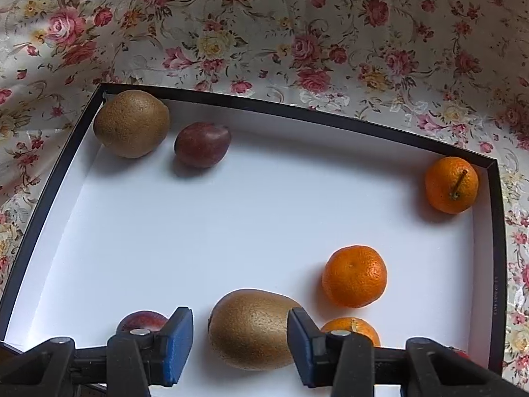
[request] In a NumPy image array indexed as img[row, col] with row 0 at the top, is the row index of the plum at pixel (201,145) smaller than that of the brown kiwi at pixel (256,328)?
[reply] yes
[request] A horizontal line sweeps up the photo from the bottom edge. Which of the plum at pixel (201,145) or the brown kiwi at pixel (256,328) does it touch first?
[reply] the brown kiwi
